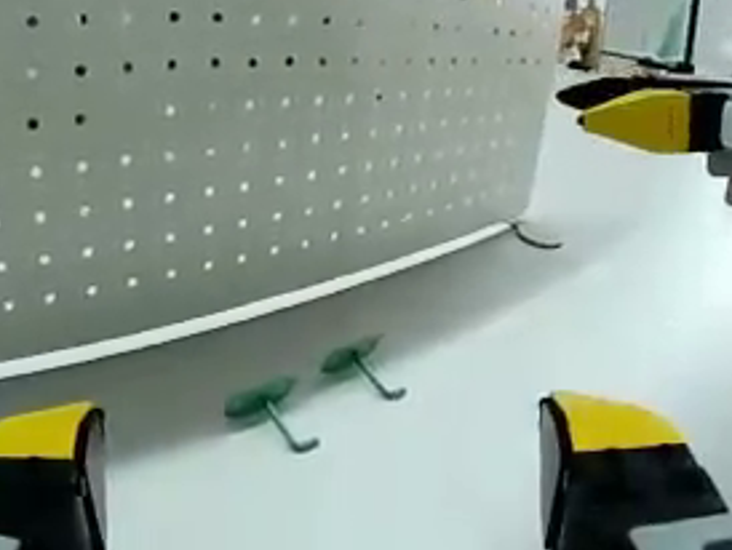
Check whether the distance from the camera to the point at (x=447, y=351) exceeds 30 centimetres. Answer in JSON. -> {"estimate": true}
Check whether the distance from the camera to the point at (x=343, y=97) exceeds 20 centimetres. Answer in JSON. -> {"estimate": true}
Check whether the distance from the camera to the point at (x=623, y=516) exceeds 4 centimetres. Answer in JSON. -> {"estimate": true}
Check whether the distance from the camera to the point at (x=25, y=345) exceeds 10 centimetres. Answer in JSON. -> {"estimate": true}
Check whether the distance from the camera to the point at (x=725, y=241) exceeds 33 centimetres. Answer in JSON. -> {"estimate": true}
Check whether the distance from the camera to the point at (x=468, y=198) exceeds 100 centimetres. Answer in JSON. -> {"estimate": false}
